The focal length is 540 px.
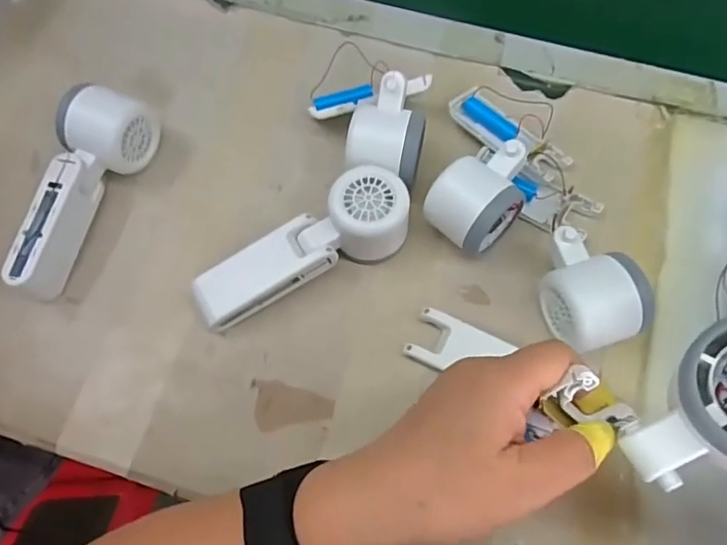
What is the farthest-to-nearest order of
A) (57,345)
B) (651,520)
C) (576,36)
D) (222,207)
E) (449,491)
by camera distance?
(576,36)
(222,207)
(57,345)
(651,520)
(449,491)

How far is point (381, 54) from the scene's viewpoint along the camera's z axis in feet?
1.568

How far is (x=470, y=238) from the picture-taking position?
1.255 ft

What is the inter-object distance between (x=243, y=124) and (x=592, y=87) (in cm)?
30.0

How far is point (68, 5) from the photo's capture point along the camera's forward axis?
49.4 cm

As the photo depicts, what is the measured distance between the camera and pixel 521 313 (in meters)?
0.397

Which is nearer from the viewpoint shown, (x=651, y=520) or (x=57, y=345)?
(x=651, y=520)

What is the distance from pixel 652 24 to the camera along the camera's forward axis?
0.603m

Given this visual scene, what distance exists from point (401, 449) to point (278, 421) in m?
0.162

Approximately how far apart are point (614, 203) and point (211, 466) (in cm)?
35.9

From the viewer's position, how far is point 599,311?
0.347 meters

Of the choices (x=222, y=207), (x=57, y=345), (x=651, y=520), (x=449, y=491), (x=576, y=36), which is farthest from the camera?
(x=576, y=36)

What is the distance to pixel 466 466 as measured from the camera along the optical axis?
0.213 metres

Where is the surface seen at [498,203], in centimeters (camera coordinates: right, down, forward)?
(9.3, -4.8, 37.4)

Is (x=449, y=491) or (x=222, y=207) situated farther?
(x=222, y=207)

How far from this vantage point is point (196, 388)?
381 millimetres

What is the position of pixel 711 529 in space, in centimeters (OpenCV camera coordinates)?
(22.7, 16.8, 34.8)

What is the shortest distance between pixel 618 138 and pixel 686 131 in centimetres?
5.3

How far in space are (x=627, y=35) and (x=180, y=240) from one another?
1.786ft

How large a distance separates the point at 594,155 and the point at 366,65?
200 millimetres

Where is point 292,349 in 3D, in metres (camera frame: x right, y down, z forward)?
(-0.051, 0.056, 0.394)

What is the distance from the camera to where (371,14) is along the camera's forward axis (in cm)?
49.6
